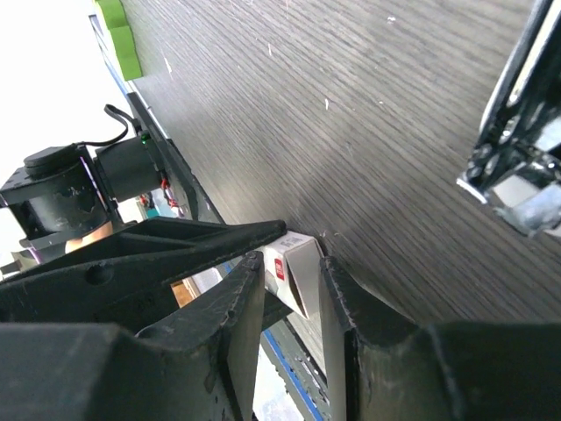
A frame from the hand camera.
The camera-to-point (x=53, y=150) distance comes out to 0.37 meters.
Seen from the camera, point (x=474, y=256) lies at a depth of 0.08 meters.
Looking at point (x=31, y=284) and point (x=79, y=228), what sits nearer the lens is point (x=31, y=284).
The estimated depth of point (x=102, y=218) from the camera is 0.40 meters.
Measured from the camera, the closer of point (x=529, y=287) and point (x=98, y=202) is point (x=529, y=287).
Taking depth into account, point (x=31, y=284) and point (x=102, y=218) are 0.28 meters apart.
